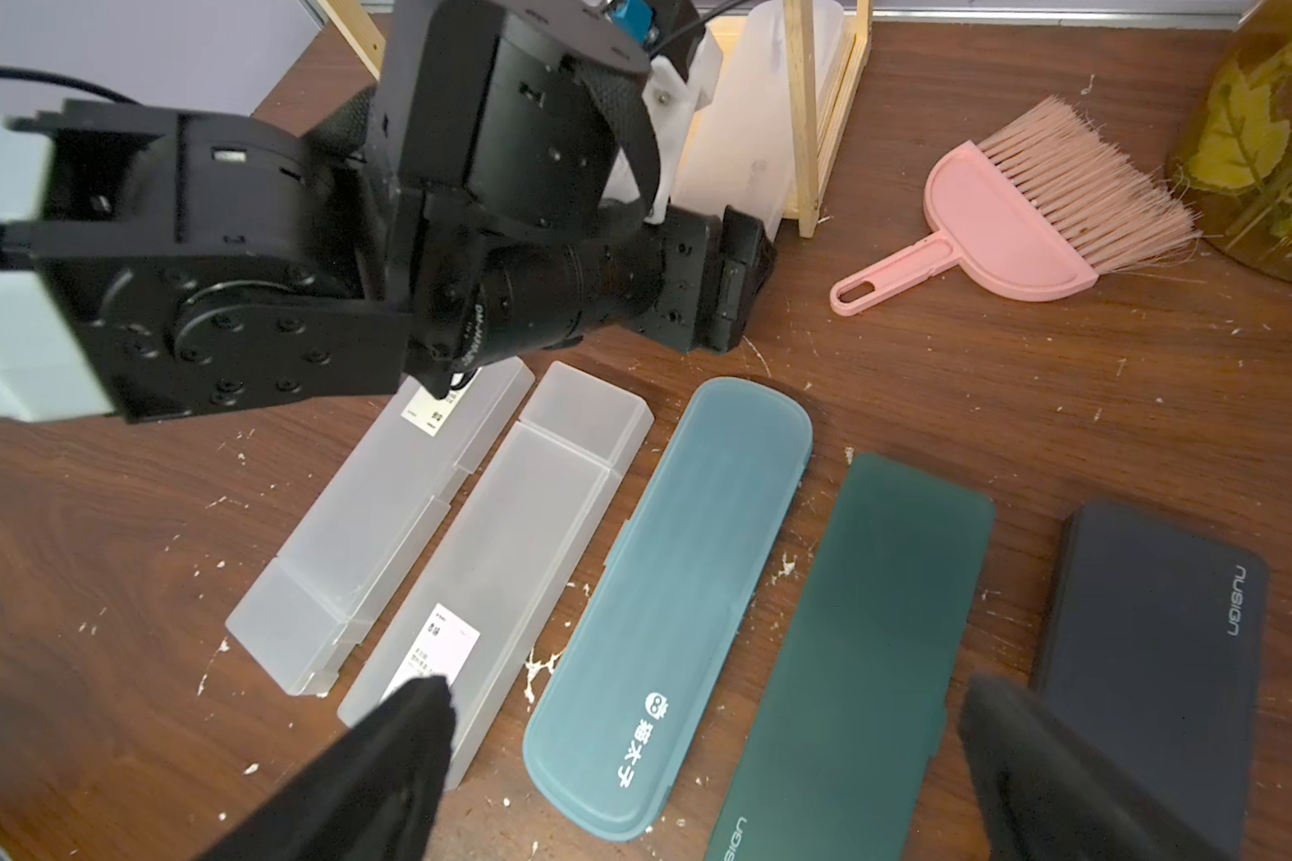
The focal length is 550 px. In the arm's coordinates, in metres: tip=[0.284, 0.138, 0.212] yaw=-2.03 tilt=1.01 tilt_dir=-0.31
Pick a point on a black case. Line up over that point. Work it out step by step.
Black case: at (1149, 652)
Spot straight below the gripper: (778, 730)
Error right in the picture ≈ 0.153 m
Error up in the picture ≈ 0.027 m
Picture right, in the arm's axes = (cos(yaw), sin(yaw)) = (cos(-2.03), sin(-2.03)) = (-0.443, -0.896)
Picture up, in the arm's axes = (-sin(yaw), cos(yaw)) = (0.896, -0.443)
Move = error right * picture right + error up * picture up = 0.153 * (-0.443, -0.896) + 0.027 * (0.896, -0.443) = (-0.044, -0.149) m
Goal = tip + move = (0.284, 0.138) + (-0.044, -0.149) = (0.240, -0.011) m
Distance to move = sqrt((-0.044)^2 + (-0.149)^2) = 0.155 m
Already lined up (within 0.02 m)? 0.155 >= 0.02, so no
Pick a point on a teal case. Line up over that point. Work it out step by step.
Teal case: at (624, 699)
Spot straight below the gripper: (778, 730)
Error right in the picture ≈ -0.074 m
Error up in the picture ≈ 0.012 m
Picture right, in the arm's axes = (cos(yaw), sin(yaw)) = (cos(-2.03), sin(-2.03)) = (-0.443, -0.896)
Picture up, in the arm's axes = (-sin(yaw), cos(yaw)) = (0.896, -0.443)
Move = error right * picture right + error up * picture up = -0.074 * (-0.443, -0.896) + 0.012 * (0.896, -0.443) = (0.044, 0.061) m
Goal = tip + move = (0.284, 0.138) + (0.044, 0.061) = (0.328, 0.199) m
Distance to move = sqrt(0.044^2 + 0.061^2) = 0.075 m
Already lined up (within 0.02 m)? 0.075 >= 0.02, so no
